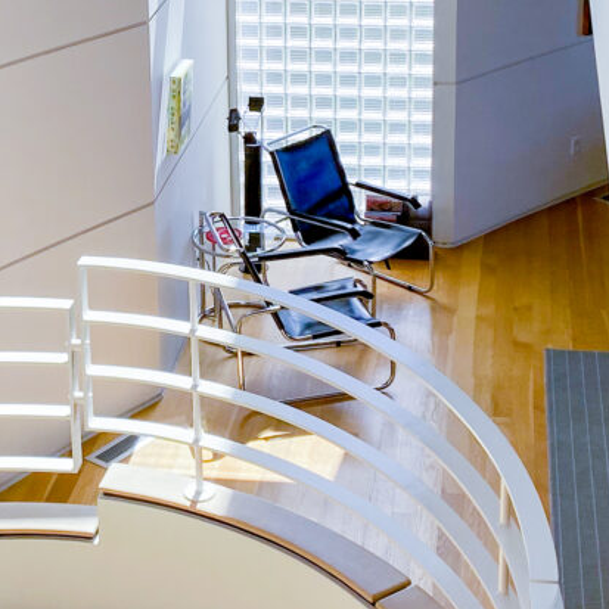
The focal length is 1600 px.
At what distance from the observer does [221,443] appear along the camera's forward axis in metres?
4.78

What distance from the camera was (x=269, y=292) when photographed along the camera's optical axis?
4.74 meters

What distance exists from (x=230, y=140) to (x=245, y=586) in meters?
4.99

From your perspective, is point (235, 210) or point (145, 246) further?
point (235, 210)

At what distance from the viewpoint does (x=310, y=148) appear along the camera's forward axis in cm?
929

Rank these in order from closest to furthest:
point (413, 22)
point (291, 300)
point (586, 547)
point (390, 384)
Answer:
point (291, 300) → point (586, 547) → point (390, 384) → point (413, 22)

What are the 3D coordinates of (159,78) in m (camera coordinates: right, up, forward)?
(-0.69, 1.08, 7.61)

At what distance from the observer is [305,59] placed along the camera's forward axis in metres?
9.75

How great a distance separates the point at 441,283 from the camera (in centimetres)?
937

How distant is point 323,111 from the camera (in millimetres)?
9864

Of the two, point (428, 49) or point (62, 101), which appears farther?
point (428, 49)

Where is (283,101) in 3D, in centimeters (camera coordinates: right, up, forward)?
(-13, 124, 981)

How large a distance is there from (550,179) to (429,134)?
107 cm

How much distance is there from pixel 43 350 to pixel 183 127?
5.50 feet

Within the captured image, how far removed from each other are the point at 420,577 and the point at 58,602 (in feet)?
5.46

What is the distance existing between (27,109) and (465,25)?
3.72 metres

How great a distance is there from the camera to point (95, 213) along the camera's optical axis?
283 inches

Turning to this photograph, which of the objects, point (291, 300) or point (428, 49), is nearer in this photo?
point (291, 300)

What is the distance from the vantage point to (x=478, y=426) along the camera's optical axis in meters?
3.68

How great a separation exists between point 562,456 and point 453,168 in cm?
288

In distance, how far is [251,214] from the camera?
9.21 metres

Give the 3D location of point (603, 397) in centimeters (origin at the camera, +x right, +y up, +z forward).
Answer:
(144, -45, 789)

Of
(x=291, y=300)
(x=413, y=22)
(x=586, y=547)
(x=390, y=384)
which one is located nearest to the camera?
(x=291, y=300)
